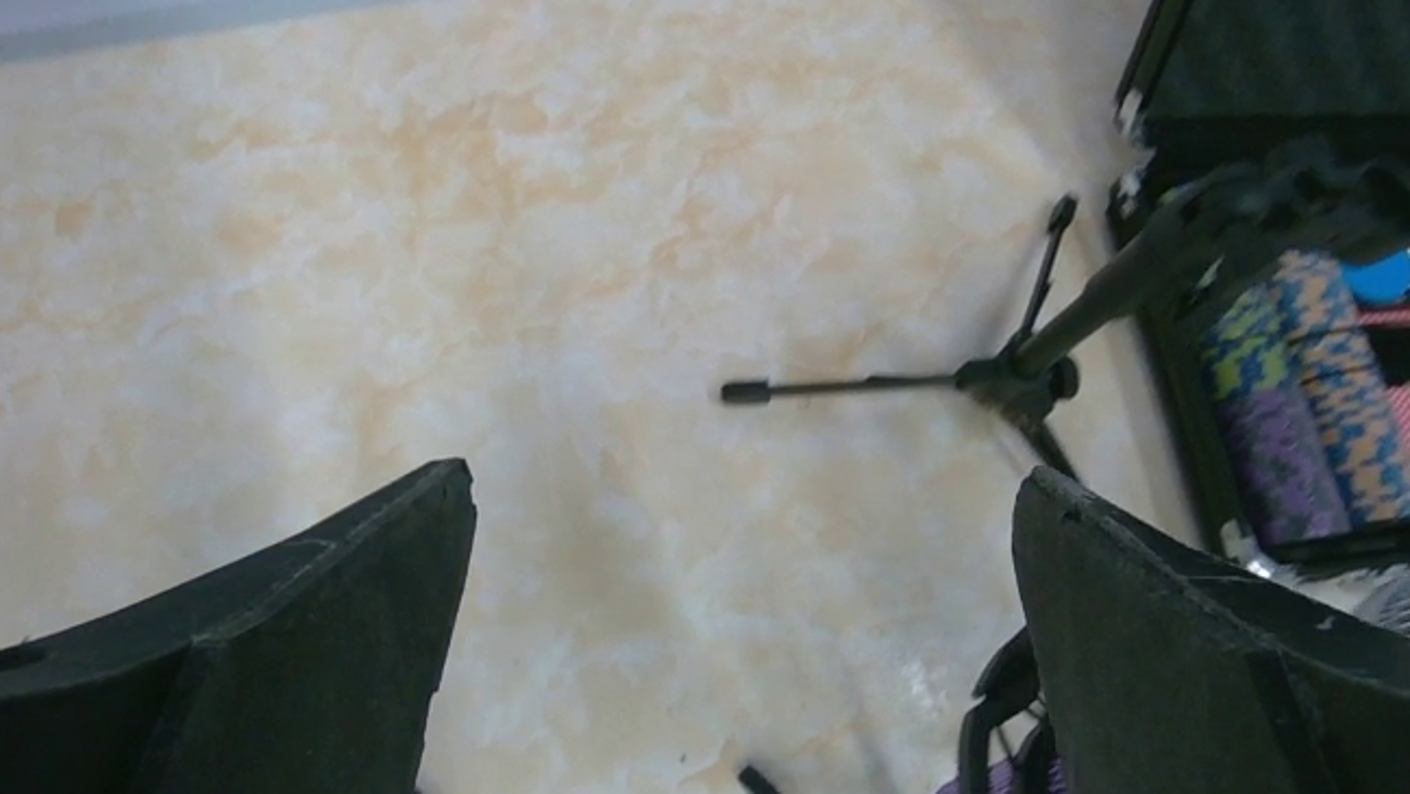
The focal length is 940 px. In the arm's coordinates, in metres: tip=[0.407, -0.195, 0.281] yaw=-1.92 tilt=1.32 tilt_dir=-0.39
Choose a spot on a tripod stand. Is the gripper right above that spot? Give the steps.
Tripod stand: at (1278, 205)
Spot straight below the gripper: (643, 689)
Gap right in the image ≈ 0.163 m
Gap up in the image ≈ 0.110 m
Image right, in the arm's axes = (cos(yaw), sin(yaw)) = (cos(-1.92), sin(-1.92)) = (-0.342, -0.940)
Image up, in the arm's axes = (-sin(yaw), cos(yaw)) = (0.940, -0.342)
Move = gap right × image right + gap up × image up = 0.163 × (-0.342, -0.940) + 0.110 × (0.940, -0.342) = (0.048, -0.191) m
New position = tip + move = (0.407, -0.195) + (0.048, -0.191) = (0.455, -0.386) m
Length of the move = √(0.048² + (-0.191)²) = 0.197 m
Lined up (within 0.02 m)? 0.197 ≥ 0.02, so no
